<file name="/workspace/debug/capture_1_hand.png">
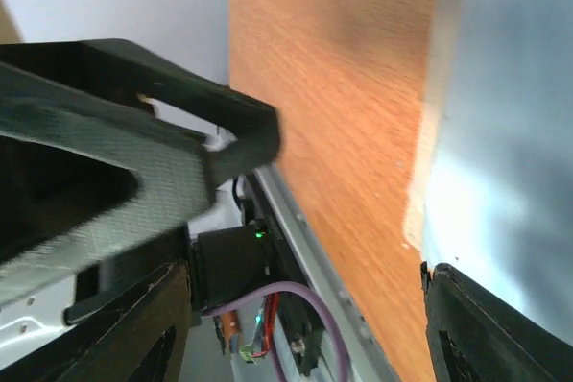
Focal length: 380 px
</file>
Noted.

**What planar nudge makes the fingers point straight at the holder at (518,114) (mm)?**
55 mm to the right, 38 mm up.

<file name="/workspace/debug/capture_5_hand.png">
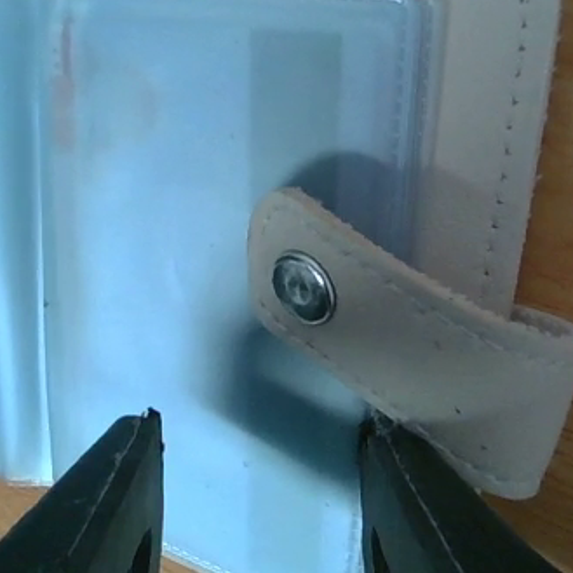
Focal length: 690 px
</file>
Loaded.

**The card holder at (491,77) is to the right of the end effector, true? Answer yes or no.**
Yes.

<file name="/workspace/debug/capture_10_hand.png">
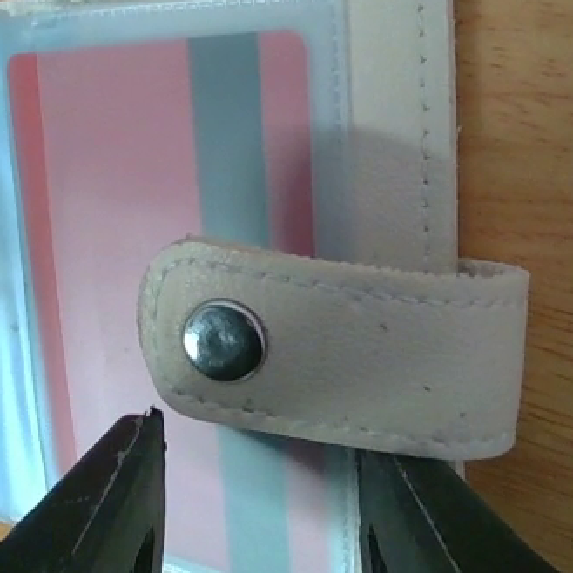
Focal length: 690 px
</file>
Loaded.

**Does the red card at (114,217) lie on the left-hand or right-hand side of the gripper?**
Left.

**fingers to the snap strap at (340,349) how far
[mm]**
27 mm.

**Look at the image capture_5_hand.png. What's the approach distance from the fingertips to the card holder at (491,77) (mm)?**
7 mm.

